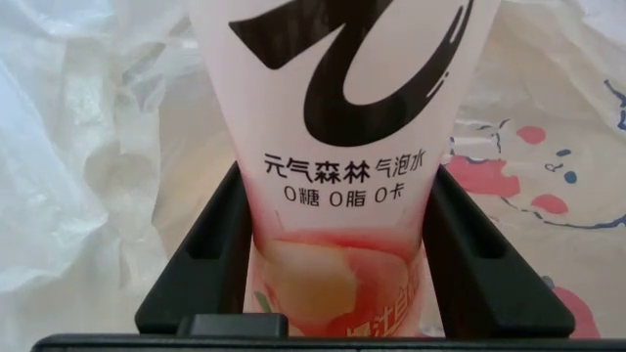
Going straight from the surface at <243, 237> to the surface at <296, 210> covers 24 mm.
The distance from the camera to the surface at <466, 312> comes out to 76 mm.
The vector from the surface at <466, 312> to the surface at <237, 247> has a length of 59 mm.
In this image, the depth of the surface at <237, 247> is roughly 86 mm.
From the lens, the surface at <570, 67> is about 163 mm away.
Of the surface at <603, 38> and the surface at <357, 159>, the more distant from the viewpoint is the surface at <603, 38>.
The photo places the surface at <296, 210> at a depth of 78 mm.
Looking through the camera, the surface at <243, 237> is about 93 mm away.
